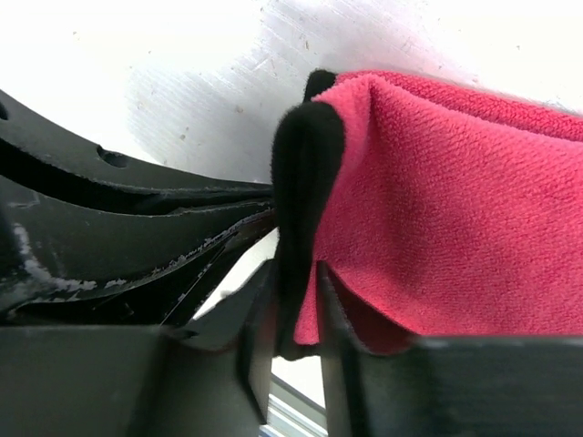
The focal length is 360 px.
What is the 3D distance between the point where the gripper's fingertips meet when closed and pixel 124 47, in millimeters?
122

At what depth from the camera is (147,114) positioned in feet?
0.562

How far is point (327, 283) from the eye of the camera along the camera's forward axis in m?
0.118

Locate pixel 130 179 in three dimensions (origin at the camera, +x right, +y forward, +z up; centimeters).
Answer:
(-4.6, 9.8, 1.2)

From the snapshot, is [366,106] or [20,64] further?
[20,64]

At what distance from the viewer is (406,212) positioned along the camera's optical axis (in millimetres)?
124

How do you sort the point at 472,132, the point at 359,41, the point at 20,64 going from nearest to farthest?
the point at 472,132
the point at 359,41
the point at 20,64

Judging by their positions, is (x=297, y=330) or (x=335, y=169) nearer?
(x=335, y=169)

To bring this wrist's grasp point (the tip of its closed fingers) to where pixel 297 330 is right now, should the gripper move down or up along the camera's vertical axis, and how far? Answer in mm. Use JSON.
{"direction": "down", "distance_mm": 30}

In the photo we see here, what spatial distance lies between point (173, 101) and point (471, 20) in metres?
0.122

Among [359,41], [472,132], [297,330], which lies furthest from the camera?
[297,330]

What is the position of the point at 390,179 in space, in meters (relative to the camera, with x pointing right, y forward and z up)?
(0.031, 0.120, 0.015)

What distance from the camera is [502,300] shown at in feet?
0.400

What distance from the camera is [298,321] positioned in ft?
0.520

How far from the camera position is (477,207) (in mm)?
108

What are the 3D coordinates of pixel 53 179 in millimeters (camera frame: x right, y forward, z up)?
(-52, 75, 9)

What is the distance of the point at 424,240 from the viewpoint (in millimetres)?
125

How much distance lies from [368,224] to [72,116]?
0.552 feet

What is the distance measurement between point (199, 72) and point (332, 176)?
8.2cm

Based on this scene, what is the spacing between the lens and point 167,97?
6.38 inches

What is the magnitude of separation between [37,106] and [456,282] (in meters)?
0.229

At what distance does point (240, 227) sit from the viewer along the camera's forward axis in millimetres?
129

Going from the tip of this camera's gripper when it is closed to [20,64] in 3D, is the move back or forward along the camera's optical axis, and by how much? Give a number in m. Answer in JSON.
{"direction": "forward", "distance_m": 0.034}

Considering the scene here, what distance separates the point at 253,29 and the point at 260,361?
0.116 meters

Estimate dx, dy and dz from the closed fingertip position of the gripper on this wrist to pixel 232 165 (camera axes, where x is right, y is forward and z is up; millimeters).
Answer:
(-30, 20, 46)

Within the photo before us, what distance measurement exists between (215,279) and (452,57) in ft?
0.380
